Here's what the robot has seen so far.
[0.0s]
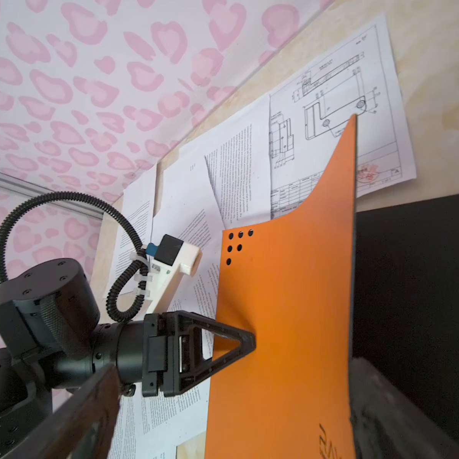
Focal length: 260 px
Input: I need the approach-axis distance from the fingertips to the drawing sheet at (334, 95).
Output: Approximately 275 millimeters.
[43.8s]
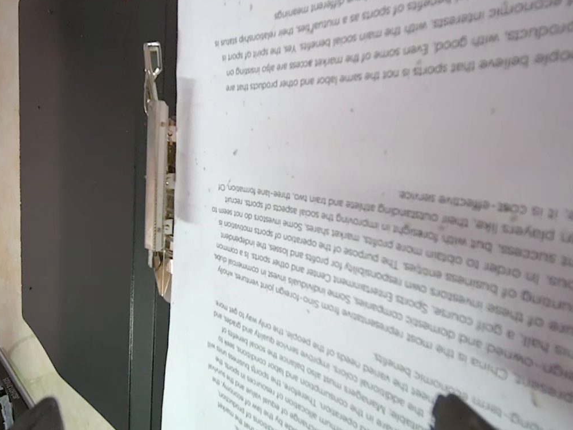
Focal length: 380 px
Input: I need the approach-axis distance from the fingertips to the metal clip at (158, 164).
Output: Approximately 112 millimeters.
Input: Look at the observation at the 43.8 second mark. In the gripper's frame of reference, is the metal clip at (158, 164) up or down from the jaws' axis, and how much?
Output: Up 18 millimeters.
